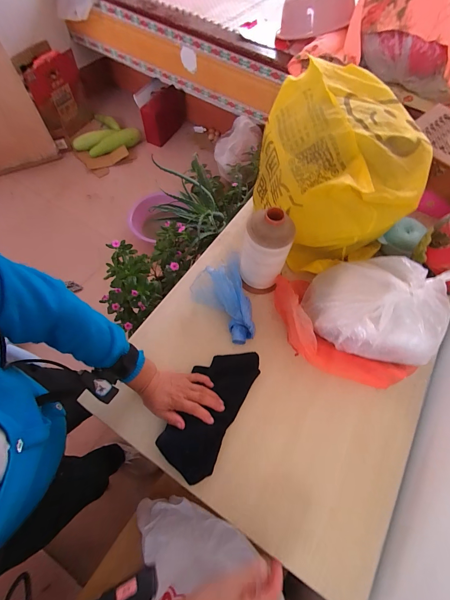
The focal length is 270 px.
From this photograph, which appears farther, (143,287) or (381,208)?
(143,287)

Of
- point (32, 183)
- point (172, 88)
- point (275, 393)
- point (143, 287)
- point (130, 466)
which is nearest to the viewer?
point (275, 393)

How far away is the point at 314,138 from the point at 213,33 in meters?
1.59

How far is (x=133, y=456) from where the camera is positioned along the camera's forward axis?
1097 millimetres

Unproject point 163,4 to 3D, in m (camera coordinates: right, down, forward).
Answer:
(-0.377, -1.832, 1.700)

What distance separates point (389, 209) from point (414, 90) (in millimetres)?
1151

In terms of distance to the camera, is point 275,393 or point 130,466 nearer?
point 275,393

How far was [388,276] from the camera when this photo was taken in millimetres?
509

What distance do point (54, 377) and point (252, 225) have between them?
601 millimetres

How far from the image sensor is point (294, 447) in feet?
1.70

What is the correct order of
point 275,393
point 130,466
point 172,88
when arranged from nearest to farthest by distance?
point 275,393, point 130,466, point 172,88

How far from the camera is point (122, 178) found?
6.413ft

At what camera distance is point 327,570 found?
0.44m

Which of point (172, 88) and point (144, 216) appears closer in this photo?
point (144, 216)

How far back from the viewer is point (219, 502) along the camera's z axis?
0.49 metres

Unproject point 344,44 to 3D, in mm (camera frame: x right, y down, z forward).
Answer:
(575, -1223, 1299)

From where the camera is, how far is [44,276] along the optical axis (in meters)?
0.37

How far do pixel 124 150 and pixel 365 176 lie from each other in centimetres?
201.0

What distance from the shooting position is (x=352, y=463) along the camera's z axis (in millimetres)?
478

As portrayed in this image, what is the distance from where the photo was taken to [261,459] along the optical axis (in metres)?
0.52

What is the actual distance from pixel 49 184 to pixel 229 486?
214.4cm

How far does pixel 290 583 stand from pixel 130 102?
2755 millimetres

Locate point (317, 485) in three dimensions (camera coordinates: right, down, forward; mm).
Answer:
(163, 325, 479)
